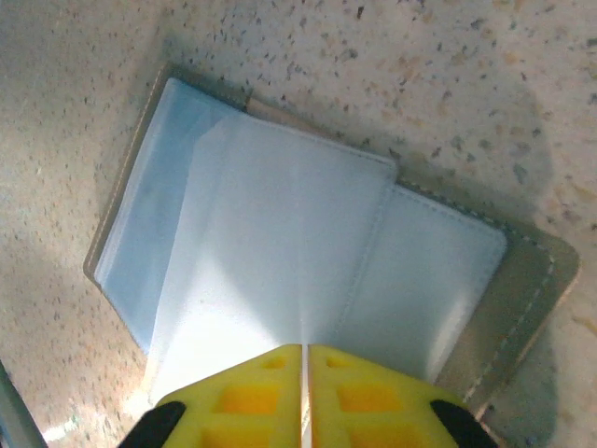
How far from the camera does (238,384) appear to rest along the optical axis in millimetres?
71

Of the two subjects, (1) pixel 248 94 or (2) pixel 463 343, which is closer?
(2) pixel 463 343

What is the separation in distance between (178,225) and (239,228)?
3.0 centimetres

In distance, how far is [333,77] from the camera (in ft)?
0.349

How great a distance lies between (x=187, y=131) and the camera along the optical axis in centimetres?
13.1

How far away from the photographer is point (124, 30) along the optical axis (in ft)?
0.598

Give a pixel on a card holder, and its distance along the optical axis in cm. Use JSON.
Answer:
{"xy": [280, 233], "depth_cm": 10.3}

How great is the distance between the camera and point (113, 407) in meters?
0.167

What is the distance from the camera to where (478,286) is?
0.075 meters

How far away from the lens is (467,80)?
84mm

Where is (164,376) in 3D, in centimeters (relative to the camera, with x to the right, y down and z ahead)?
(-4.8, 5.3, 12.8)

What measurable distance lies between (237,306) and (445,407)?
65 mm

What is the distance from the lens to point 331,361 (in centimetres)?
8.0

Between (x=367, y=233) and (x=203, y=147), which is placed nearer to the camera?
(x=367, y=233)

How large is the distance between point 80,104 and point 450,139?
0.682ft

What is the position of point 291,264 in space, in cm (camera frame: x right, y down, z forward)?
(-0.2, 1.0, 10.0)

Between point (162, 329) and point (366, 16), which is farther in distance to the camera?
point (162, 329)

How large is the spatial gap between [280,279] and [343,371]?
0.113ft
